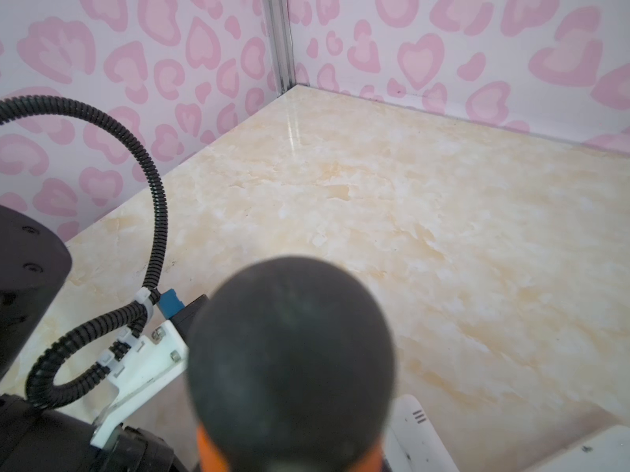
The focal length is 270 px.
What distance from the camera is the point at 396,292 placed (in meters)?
0.261

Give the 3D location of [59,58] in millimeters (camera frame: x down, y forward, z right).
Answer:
(-224, 320, -342)

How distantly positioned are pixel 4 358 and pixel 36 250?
0.039 metres

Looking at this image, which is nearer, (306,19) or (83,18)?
(83,18)

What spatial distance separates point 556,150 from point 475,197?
0.135 meters

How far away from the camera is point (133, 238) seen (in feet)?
1.089

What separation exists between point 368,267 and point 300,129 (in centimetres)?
28.3

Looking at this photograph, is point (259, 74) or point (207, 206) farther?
point (259, 74)

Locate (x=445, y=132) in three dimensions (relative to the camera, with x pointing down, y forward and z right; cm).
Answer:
(-14.2, 41.2, 18.9)

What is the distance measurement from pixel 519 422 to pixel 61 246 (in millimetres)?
293

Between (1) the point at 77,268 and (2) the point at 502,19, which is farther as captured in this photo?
(2) the point at 502,19

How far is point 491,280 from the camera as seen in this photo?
0.262 m

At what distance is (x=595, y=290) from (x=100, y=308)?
0.476 m

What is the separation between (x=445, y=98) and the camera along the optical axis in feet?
1.513

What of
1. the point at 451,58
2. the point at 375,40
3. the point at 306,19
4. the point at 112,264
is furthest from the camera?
the point at 306,19

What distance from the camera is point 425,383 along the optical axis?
8.35 inches

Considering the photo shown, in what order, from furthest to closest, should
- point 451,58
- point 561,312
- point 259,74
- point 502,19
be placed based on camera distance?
1. point 259,74
2. point 451,58
3. point 502,19
4. point 561,312

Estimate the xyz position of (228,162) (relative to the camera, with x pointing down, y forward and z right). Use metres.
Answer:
(-0.112, 0.419, -0.142)

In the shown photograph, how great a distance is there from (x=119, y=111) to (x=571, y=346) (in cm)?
60.3

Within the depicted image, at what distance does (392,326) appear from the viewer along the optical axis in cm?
24.1

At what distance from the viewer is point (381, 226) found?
0.311 metres

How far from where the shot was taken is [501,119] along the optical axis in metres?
0.435

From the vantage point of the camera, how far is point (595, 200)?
312 mm
